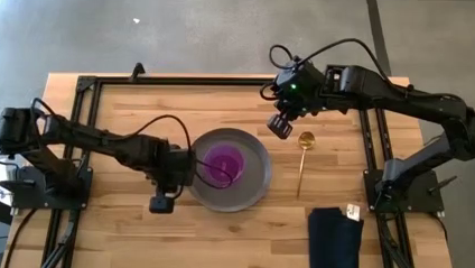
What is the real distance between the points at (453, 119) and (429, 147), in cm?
17.5
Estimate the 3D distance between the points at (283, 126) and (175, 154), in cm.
25.4
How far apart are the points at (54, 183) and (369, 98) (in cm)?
75.0
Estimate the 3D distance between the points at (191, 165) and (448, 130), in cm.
52.2
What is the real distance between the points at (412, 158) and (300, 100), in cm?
32.5
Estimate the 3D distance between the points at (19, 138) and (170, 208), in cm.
38.2
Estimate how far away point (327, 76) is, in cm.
68.8
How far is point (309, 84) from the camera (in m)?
0.684
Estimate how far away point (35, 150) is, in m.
0.688
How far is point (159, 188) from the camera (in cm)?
93.5
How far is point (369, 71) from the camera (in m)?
0.661
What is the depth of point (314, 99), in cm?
72.5
